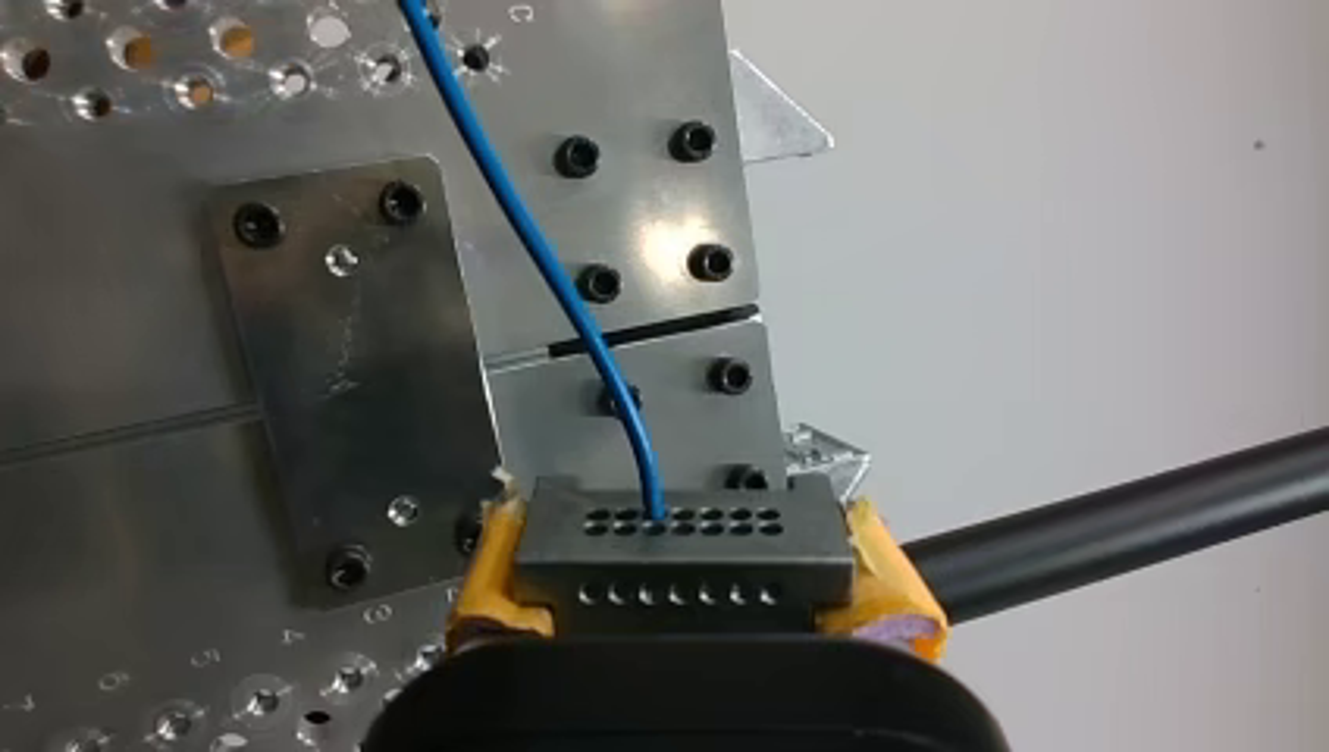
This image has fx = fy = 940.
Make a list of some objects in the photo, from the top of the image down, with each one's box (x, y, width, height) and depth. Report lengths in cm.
black hex screw: [671, 122, 47, 41], 23.4 cm
black hex screw: [555, 135, 47, 44], 22.6 cm
small rectangular metal plate: [210, 160, 288, 445], 21.6 cm
black hex screw: [379, 182, 47, 44], 21.2 cm
black hex screw: [232, 204, 53, 47], 20.4 cm
black hex screw: [686, 244, 51, 38], 24.1 cm
black hex screw: [577, 263, 44, 41], 23.3 cm
small rectangular metal plate: [489, 320, 295, 172], 23.5 cm
black hex screw: [708, 357, 47, 38], 24.6 cm
black rod: [906, 429, 423, 195], 31.9 cm
black hex screw: [727, 464, 44, 28], 25.1 cm
small rectangular metal plate: [514, 476, 339, 157], 11.2 cm
black hex screw: [454, 514, 29, 44], 23.0 cm
black hex screw: [326, 545, 47, 47], 22.3 cm

